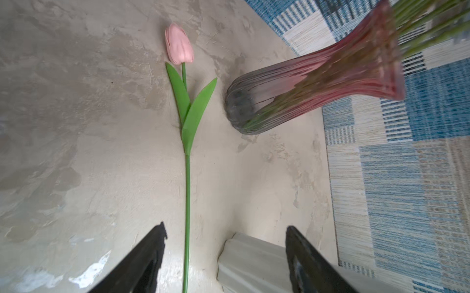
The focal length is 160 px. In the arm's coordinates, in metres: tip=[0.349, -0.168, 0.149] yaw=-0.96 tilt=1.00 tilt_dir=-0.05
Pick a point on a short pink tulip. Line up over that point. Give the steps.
Short pink tulip: at (187, 152)
Where the gripper would land: (147, 212)
Offset right in the picture: about 0.040 m
Offset up in the picture: about 0.070 m
Picture right, in the arm's axes = (cos(yaw), sin(yaw)) = (cos(-0.96), sin(-0.96)) = (0.574, -0.819)
Picture up, in the arm's axes = (-sin(yaw), cos(yaw)) = (0.819, 0.574)
Move = offset right * picture right + offset up * picture up = 0.040 * (0.574, -0.819) + 0.070 * (0.819, 0.574) = (0.080, 0.007) m
Target = tip + move = (0.349, -0.168) + (0.080, 0.007) = (0.429, -0.161) m
Distance to move = sqrt(0.080^2 + 0.007^2) = 0.080 m
Lined up to begin with (within 0.02 m)? 0.080 >= 0.02, so no
